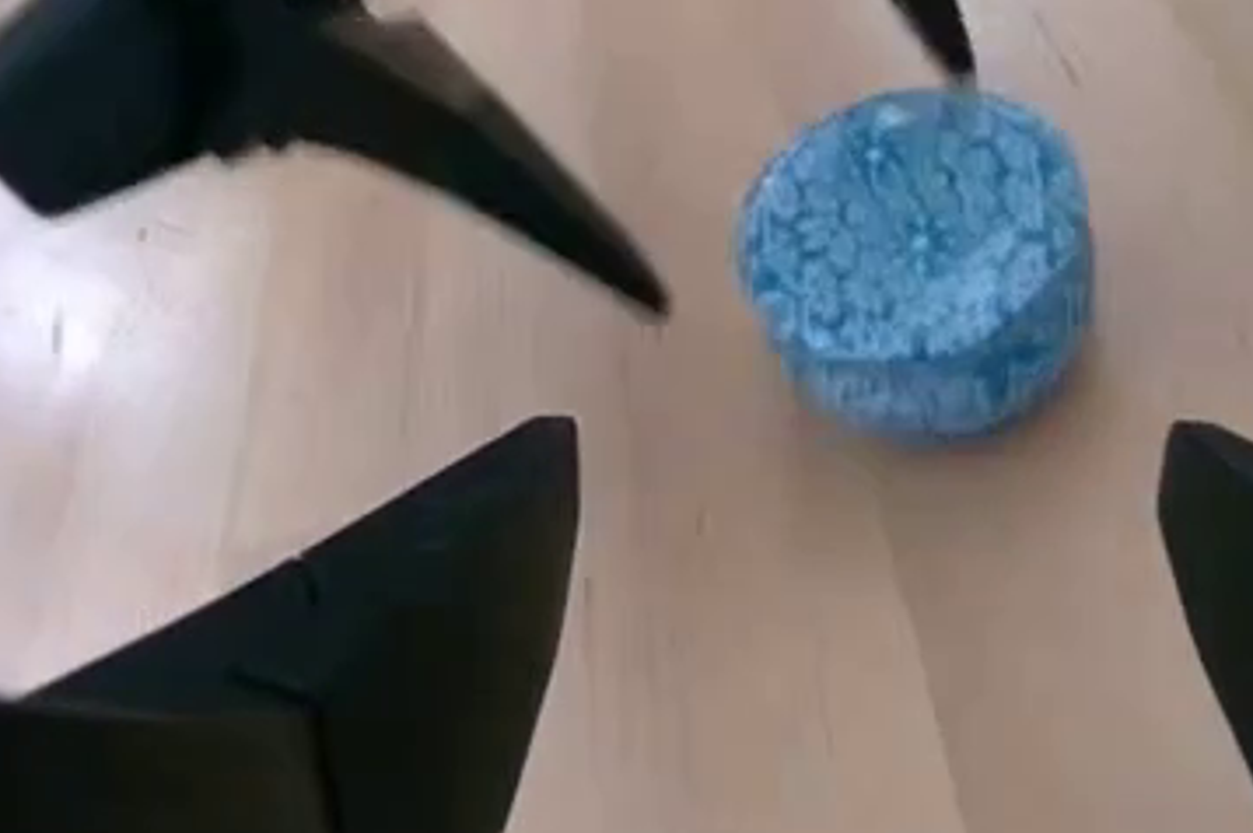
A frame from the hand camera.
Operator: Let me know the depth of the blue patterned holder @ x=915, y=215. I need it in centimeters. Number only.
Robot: 19.7
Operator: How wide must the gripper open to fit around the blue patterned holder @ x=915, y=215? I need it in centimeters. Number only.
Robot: 6.0
